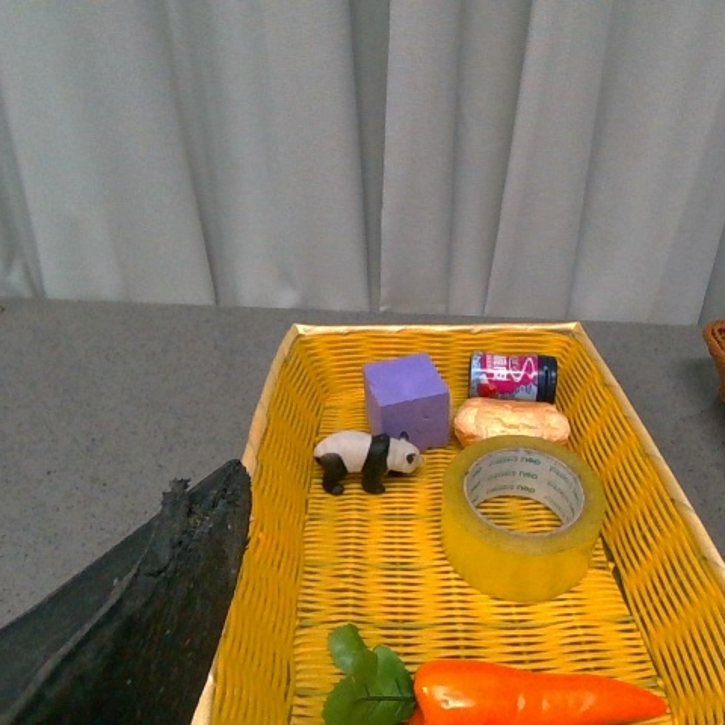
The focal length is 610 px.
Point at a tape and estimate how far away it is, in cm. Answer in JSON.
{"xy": [509, 565], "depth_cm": 37.3}
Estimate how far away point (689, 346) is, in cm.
68.9
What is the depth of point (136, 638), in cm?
6.8
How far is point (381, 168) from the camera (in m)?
0.640
